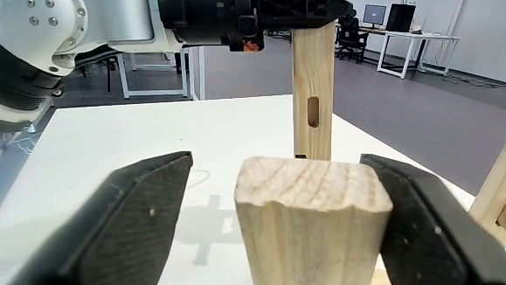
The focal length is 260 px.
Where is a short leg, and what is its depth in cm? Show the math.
Pixel: (310, 224)
Opposite edges: (245, 246), (380, 246)
Apparent span = 380 − 245 = 135 px
True span ≈ 3.9 cm
Depth = focal length × true span / apparent span = 260 × 3.9 / 135 = 7.5 cm
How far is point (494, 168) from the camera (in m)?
0.219
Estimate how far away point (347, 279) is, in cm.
8.4
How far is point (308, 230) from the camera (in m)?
0.071
